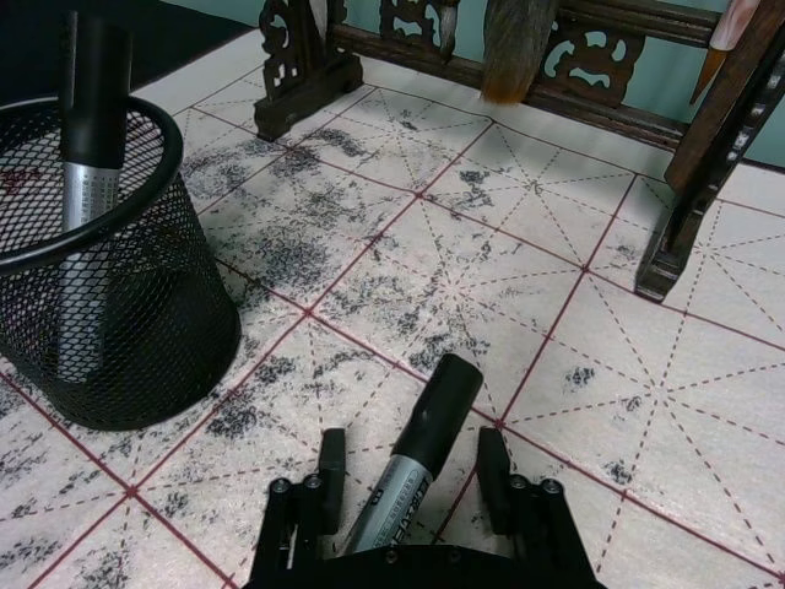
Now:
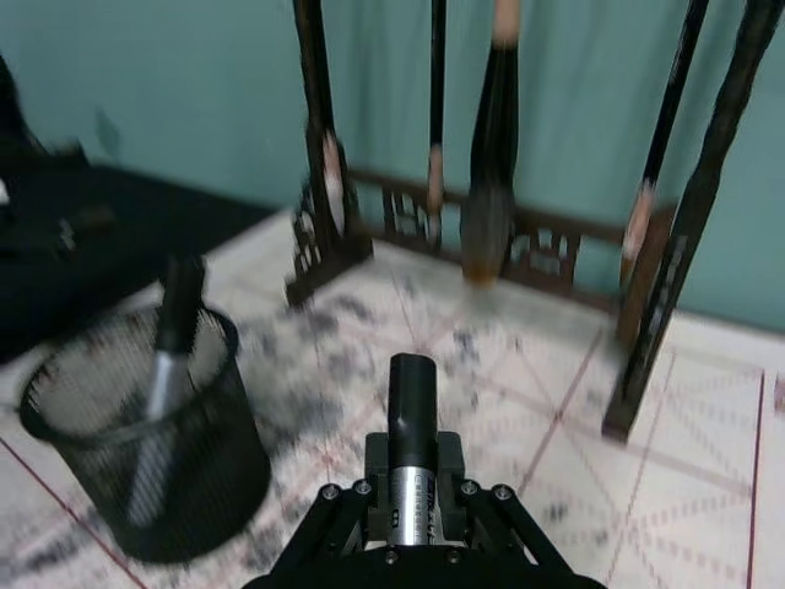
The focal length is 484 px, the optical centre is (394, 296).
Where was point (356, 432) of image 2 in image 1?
[342, 279]
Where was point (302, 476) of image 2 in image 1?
[277, 330]
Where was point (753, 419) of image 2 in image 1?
out of view
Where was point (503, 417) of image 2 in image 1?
[520, 269]
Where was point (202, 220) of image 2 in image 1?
hidden
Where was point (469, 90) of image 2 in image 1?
out of view
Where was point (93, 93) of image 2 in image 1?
out of view
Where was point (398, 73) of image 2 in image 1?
out of view
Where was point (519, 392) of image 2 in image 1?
[539, 241]
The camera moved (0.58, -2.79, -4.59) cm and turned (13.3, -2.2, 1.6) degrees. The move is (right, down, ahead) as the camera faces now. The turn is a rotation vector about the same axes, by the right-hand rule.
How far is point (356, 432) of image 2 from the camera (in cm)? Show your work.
Match in image 1: (342, 279)
Lens distortion: small
With the camera's turn undone = (342, 279) rotated by (-13.3, 2.2, -1.6) degrees = (361, 394)
Parallax in y = 394 − 432 = -38 px
Pixels from centre = 394 − 296 = 98 px
Depth = (focal length × move down − pixels from centre × move ahead) / parallax = (484 × (-2.79) − 98 × (-4.59)) / (-38) = (-1350.36 − (-449.82)) / (-38) = -900.54 / (-38) = 23.7 cm
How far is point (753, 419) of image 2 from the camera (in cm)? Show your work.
Match in image 1: out of view, so can't triangulate
Depth by eye ≈ 23.8 cm
